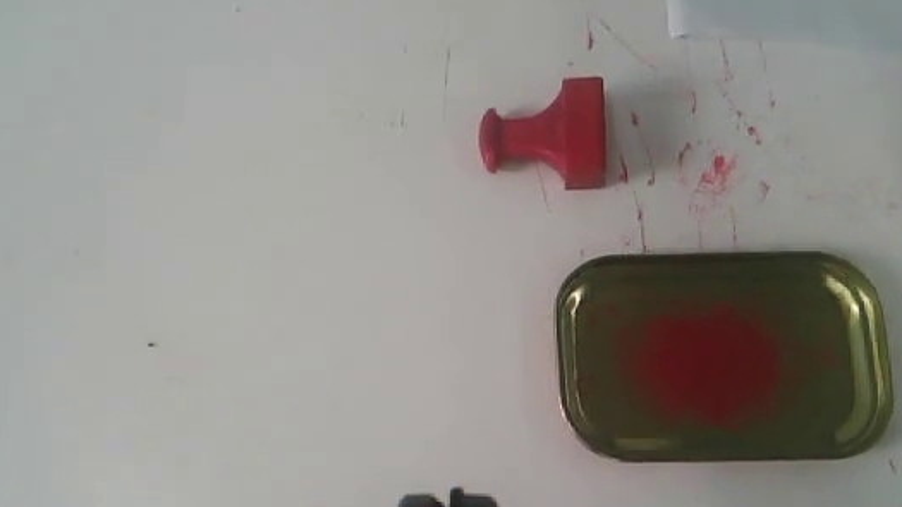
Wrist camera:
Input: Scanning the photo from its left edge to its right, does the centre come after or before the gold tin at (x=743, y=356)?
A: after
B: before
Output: B
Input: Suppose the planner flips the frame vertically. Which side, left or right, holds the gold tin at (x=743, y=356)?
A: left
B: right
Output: B
